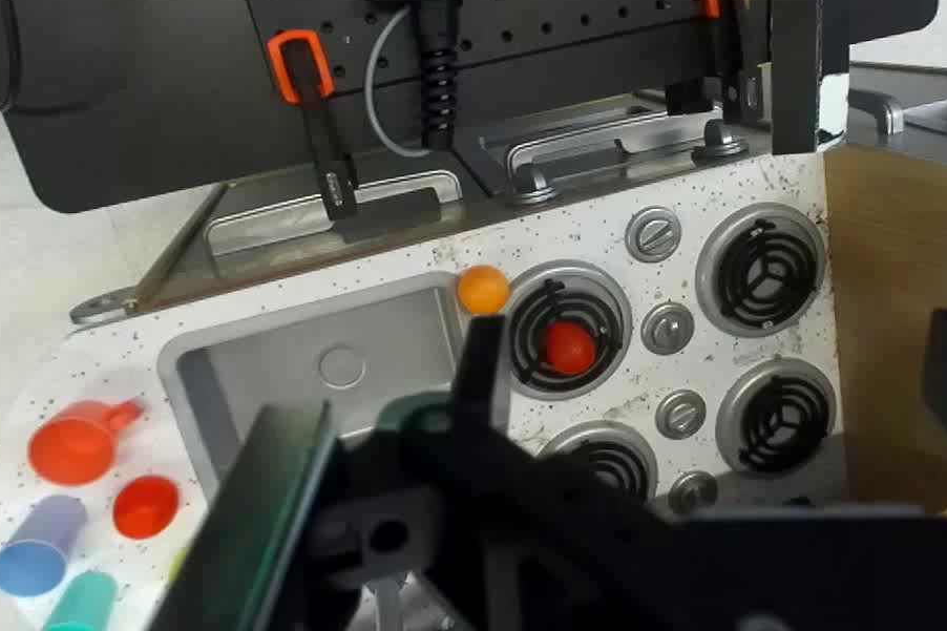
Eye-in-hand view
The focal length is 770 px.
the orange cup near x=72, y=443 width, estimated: 48 mm
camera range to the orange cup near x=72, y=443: 563 mm
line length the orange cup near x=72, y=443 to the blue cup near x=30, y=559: 84 mm
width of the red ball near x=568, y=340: 44 mm
